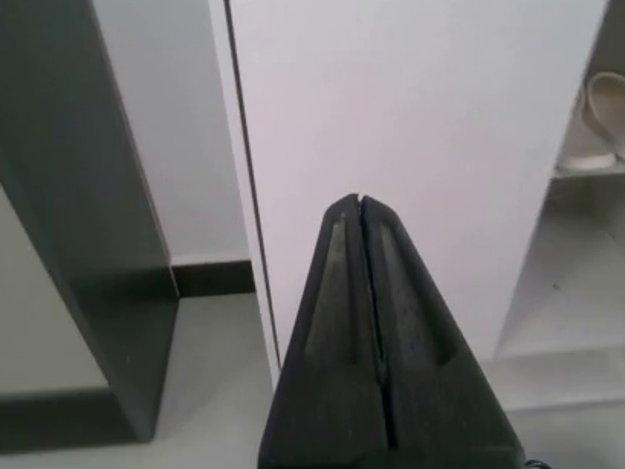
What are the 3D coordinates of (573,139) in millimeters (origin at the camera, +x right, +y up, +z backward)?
(270, 98, -506)

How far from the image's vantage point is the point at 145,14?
580 mm

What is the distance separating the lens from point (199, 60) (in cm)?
61.8

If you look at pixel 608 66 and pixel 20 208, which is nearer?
pixel 20 208

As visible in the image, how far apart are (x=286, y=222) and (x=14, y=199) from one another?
0.22 meters

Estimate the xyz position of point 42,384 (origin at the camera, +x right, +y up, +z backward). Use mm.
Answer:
(-306, -170, -562)

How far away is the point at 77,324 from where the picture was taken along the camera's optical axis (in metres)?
0.51

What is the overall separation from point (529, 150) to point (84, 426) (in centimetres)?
62.1

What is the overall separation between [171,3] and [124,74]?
0.364 feet

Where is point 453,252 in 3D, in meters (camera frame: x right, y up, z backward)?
(0.131, -0.017, -0.461)

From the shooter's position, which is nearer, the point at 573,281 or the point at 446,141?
the point at 446,141

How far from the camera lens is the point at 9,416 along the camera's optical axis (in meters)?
0.64

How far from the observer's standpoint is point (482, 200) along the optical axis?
1.393ft

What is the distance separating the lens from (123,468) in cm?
65.1

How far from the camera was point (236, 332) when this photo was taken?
2.657ft

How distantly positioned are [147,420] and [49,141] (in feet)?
1.29

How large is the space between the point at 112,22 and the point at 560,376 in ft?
2.36

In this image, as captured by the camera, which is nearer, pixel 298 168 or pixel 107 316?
pixel 298 168

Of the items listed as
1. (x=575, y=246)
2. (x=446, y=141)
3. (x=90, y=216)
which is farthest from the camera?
(x=575, y=246)

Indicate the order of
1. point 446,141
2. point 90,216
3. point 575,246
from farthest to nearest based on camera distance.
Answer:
point 575,246 → point 90,216 → point 446,141

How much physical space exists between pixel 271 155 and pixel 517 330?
1.319 feet

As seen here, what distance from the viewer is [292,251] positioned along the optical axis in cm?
45.0

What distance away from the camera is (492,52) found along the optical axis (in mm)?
342
